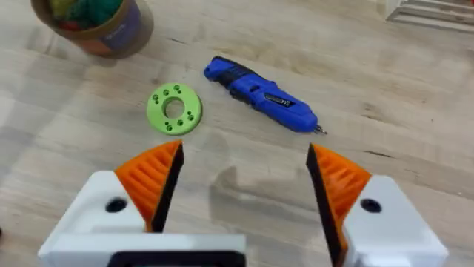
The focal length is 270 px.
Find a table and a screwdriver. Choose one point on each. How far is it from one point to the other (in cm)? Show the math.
Table: at (415, 111), depth ≈ 40.6 cm
Screwdriver: at (264, 94), depth ≈ 36.9 cm
Difference across the image ≈ 23.1 cm
Depth difference = 40.6 − 36.9 = 3.7 cm
Straight-line distance = √(difference across the image² + depth difference²) = √(23.1² + 3.7²) = 23.4 cm
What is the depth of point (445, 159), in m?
0.393
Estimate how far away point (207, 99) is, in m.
0.407
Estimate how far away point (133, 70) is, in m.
0.416
